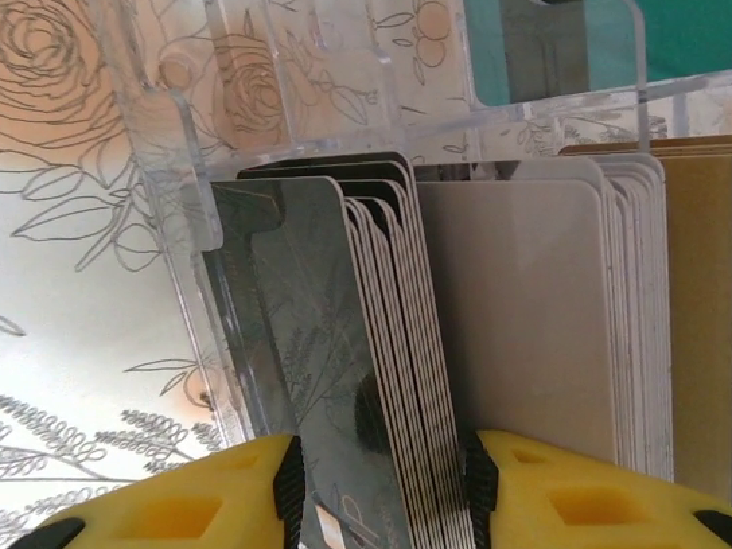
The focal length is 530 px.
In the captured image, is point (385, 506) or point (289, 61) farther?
point (289, 61)

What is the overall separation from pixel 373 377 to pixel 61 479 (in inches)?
3.09

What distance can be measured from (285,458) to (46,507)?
2.57 inches

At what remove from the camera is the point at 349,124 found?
0.128 metres

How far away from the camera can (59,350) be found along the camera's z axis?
108mm

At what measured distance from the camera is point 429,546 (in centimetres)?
9.0

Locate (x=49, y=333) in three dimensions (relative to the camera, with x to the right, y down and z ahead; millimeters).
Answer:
(-64, 12, 106)

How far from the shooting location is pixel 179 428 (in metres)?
0.123

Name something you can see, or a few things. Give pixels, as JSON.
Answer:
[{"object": "clear tray", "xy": [160, 136]}]

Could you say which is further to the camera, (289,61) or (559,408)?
(289,61)

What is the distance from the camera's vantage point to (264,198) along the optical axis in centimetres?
8.8

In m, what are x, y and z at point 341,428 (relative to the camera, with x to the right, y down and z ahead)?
(-0.004, 0.027, 0.093)

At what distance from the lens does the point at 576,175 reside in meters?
0.070

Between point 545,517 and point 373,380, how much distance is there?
30 mm

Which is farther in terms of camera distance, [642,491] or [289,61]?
[289,61]

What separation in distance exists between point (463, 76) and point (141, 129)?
3.30 inches

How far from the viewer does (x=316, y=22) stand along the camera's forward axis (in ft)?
0.394

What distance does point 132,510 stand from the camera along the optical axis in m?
0.068
